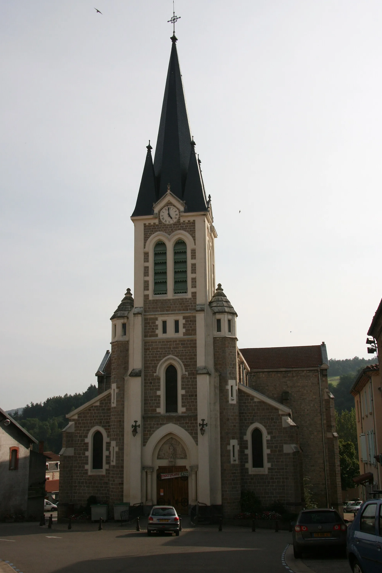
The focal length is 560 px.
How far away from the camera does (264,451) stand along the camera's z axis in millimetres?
29405

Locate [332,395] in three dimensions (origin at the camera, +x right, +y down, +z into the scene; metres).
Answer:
(9.82, 7.59, 39.00)

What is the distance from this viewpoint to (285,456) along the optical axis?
2896cm

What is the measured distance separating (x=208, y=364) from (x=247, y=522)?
8.06 m

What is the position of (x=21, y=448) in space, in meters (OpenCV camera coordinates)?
(-11.41, 10.85, 37.66)

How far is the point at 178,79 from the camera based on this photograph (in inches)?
1492

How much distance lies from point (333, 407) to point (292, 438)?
10091mm

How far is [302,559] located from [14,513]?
26.2m

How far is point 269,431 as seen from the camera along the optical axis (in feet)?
97.1

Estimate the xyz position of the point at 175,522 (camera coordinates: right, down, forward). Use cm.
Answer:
(-58, 908, 2164)

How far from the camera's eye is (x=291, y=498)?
92.3ft

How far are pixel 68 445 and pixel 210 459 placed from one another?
8118 mm

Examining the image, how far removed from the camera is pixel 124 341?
31.5 meters

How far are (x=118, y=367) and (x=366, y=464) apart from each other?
68.5ft

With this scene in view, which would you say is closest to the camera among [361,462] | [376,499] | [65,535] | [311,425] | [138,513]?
[376,499]

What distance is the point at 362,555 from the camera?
9858mm

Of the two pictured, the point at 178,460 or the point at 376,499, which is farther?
the point at 178,460

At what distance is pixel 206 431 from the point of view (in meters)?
29.0

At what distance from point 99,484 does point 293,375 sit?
50.2ft

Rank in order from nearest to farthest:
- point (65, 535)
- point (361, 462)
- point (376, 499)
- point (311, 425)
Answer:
point (376, 499)
point (65, 535)
point (311, 425)
point (361, 462)

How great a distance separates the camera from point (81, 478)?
3064 centimetres

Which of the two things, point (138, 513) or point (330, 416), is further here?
point (330, 416)

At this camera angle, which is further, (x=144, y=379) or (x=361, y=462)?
(x=361, y=462)
